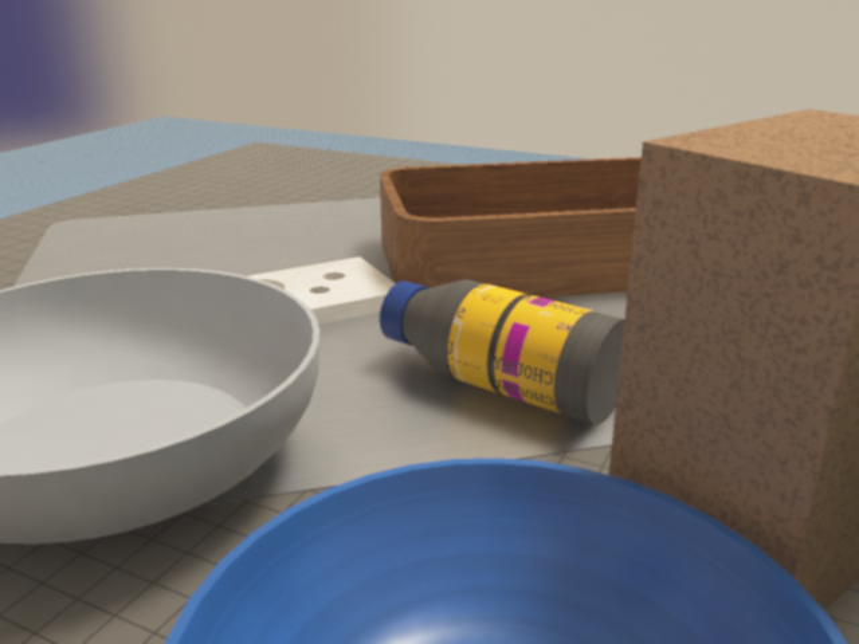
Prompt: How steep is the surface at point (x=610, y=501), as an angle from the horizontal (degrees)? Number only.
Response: 64

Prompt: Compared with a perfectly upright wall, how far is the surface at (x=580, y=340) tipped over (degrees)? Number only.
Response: 52

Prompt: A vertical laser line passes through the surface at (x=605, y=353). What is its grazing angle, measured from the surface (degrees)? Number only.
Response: 1

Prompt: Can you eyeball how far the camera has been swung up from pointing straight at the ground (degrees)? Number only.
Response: 66

